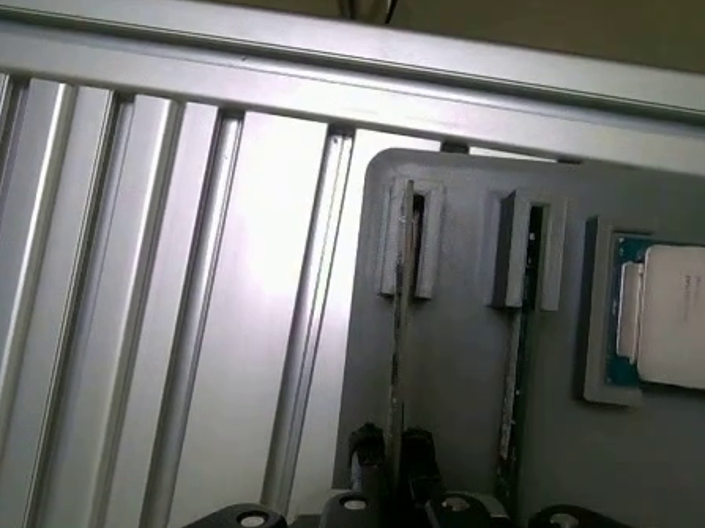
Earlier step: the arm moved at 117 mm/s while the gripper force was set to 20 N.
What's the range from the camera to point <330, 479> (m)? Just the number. 0.205
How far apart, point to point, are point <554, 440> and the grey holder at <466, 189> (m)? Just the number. 0.085
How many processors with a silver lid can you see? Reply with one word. One
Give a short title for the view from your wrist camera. Gripper at a grey computer-parts holder
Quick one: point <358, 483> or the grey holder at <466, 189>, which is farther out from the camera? grey holder at <466, 189>
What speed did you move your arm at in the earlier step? I moved my arm at 117 mm/s.
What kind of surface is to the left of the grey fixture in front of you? It is a silver metal surface with long parallel grooves.
